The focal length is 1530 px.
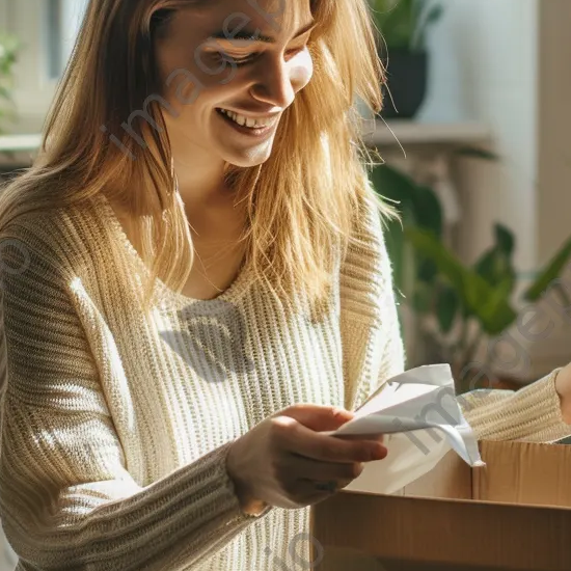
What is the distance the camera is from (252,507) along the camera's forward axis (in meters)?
1.16

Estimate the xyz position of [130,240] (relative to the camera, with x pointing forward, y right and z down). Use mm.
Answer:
(1412, -143, -42)

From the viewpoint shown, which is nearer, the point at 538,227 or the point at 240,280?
the point at 240,280

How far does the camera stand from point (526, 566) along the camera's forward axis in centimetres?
110

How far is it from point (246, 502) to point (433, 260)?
2523mm

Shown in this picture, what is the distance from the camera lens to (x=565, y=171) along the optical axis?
4.15m

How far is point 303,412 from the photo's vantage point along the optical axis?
1134 mm

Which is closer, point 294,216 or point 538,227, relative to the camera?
point 294,216

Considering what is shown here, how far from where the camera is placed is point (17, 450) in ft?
4.17

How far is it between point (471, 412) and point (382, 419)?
47 cm

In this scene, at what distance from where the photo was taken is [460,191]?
4.53 m

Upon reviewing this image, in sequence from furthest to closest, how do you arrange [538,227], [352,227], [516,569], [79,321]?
[538,227] > [352,227] > [79,321] > [516,569]

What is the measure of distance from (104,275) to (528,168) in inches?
115

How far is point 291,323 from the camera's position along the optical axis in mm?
1498

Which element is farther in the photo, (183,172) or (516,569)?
(183,172)

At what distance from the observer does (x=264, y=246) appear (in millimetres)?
1508

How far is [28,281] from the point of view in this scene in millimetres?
1317

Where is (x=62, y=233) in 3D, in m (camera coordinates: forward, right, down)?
(1.35, -0.20, -0.05)

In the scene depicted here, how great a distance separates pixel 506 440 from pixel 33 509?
0.47m

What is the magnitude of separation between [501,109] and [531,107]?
0.57 feet

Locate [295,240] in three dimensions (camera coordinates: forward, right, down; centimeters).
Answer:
(151, 1, -4)

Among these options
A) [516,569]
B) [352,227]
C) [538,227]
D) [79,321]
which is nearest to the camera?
[516,569]

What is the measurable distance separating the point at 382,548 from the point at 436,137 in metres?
3.23
